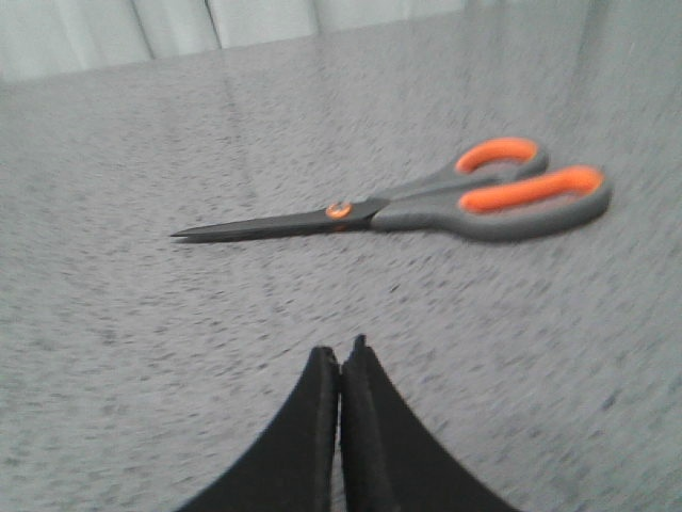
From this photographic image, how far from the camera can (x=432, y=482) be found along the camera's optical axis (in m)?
0.067

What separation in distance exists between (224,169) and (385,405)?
249 mm

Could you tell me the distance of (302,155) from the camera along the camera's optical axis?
0.317 metres

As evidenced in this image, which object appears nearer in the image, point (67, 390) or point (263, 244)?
point (67, 390)

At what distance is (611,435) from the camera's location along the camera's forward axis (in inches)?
5.74

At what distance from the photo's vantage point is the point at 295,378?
0.574 feet

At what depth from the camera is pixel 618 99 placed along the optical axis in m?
0.324

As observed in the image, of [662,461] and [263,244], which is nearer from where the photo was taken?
[662,461]

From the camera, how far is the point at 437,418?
156 millimetres

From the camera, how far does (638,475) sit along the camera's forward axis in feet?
0.446

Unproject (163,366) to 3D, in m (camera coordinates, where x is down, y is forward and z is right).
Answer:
(0.046, 0.186, -0.063)

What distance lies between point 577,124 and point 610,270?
5.29 inches

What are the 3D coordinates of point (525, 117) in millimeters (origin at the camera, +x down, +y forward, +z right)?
(-71, 321, 112)

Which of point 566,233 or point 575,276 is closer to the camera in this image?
point 575,276

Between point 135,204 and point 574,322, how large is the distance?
226mm

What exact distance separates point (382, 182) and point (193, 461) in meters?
0.168

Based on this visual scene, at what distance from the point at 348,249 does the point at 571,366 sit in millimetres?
102

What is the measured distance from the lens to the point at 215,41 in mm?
540

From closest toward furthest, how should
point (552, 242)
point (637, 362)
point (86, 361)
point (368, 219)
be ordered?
point (637, 362) < point (86, 361) < point (552, 242) < point (368, 219)

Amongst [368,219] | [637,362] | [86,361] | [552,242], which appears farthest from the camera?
[368,219]

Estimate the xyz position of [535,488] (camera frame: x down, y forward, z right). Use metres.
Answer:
(0.065, 0.136, 0.050)

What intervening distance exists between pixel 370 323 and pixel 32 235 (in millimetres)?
193

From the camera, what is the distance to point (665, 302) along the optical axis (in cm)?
18.3
